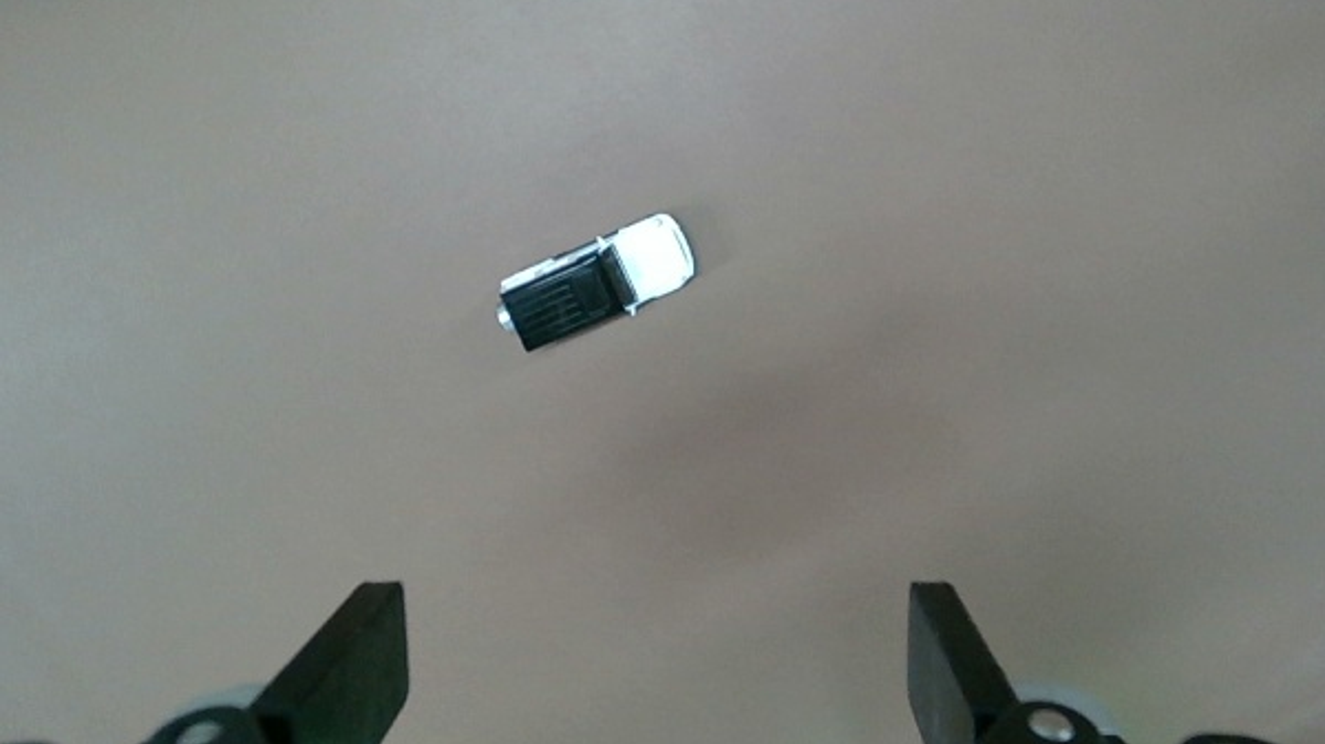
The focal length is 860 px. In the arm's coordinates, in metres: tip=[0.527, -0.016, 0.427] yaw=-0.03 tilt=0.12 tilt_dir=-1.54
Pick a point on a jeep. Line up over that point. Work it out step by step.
Jeep: at (595, 283)
Where the gripper would land: (694, 239)
Gap right in the picture ≈ -0.063 m
Gap up in the picture ≈ -0.020 m
Picture right, in the arm's axes = (cos(yaw), sin(yaw)) = (cos(-0.03), sin(-0.03)) = (1.000, -0.030)
Picture up, in the arm's axes = (-sin(yaw), cos(yaw)) = (0.030, 1.000)
Move = gap right * picture right + gap up * picture up = -0.063 * (1.000, -0.030) + (-0.020) * (0.030, 1.000) = (-0.064, -0.018) m
Target = tip + move = (0.527, -0.016) + (-0.064, -0.018) = (0.463, -0.034) m
Length of the move = sqrt((-0.064)^2 + (-0.018)^2) = 0.066 m
Lined up already (within 0.02 m)? 0.066 >= 0.02, so no
